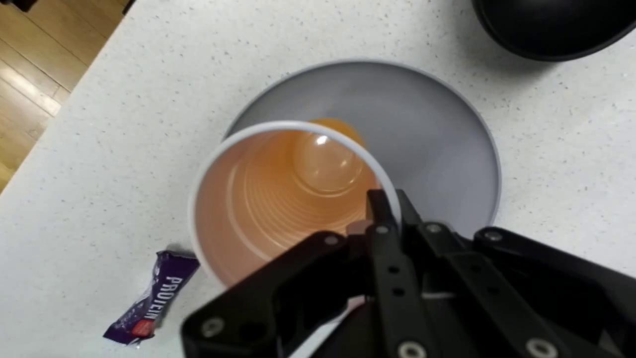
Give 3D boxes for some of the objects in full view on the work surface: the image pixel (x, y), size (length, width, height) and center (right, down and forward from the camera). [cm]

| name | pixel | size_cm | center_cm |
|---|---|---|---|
| purple protein bar | [172, 270] | [13.4, 4.1, 3.5] | [-17.7, 12.7, 39.4] |

